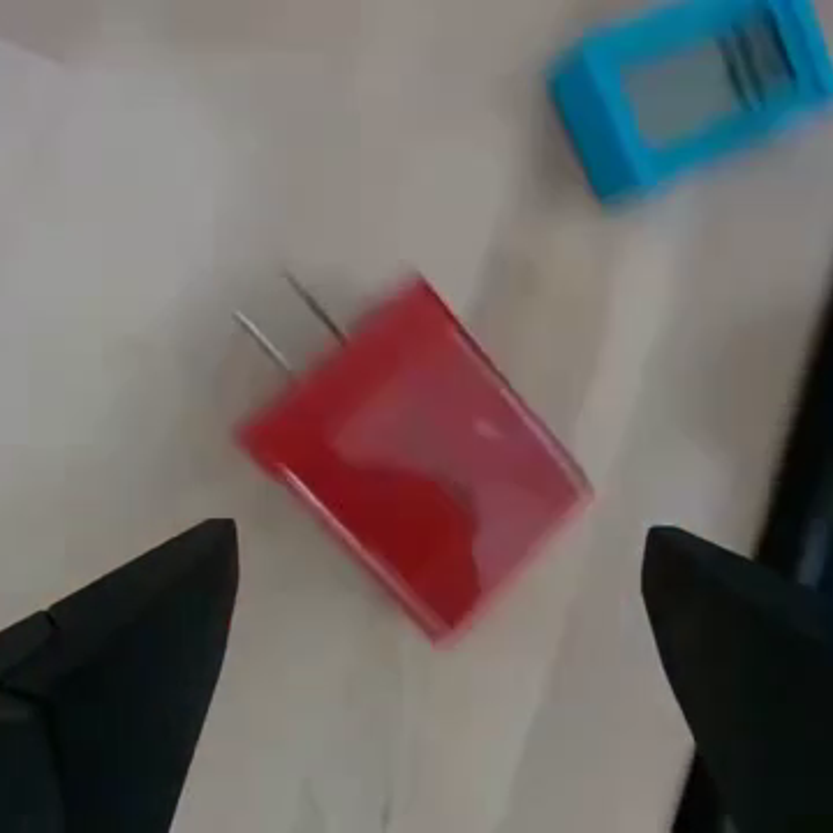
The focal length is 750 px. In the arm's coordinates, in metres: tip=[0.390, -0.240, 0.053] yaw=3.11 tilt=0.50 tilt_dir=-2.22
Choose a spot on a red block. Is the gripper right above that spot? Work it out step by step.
Red block: at (415, 454)
Spot straight below the gripper: (379, 536)
Offset right in the picture ≈ 0.007 m
Offset up in the picture ≈ 0.014 m
Picture right, in the arm's axes = (cos(yaw), sin(yaw)) = (cos(3.11), sin(3.11)) = (-1.000, 0.032)
Picture up, in the arm's axes = (-sin(yaw), cos(yaw)) = (-0.032, -1.000)
Move = offset right · picture right + offset up · picture up = 0.007 · (-1.000, 0.032) + 0.014 · (-0.032, -1.000) = (-0.007, -0.014) m
Goal = tip + move = (0.390, -0.240) + (-0.007, -0.014) = (0.383, -0.254) m
Length of the move = √((-0.007)² + (-0.014)²) = 0.016 m
Lined up (within 0.02 m)? 0.016 < 0.02, so yes
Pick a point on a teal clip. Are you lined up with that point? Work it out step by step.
Teal clip: at (693, 86)
Spot straight below the gripper: (379, 536)
Offset right in the picture ≈ 0.079 m
Offset up in the picture ≈ 0.100 m
Picture right, in the arm's axes = (cos(yaw), sin(yaw)) = (cos(3.11), sin(3.11)) = (-1.000, 0.032)
Picture up, in the arm's axes = (-sin(yaw), cos(yaw)) = (-0.032, -1.000)
Move = offset right · picture right + offset up · picture up = 0.079 · (-1.000, 0.032) + 0.100 · (-0.032, -1.000) = (-0.082, -0.097) m
Goal = tip + move = (0.390, -0.240) + (-0.082, -0.097) = (0.308, -0.337) m
Length of the move = √((-0.082)² + (-0.097)²) = 0.127 m
Lined up (within 0.02 m)? 0.127 ≥ 0.02, so no
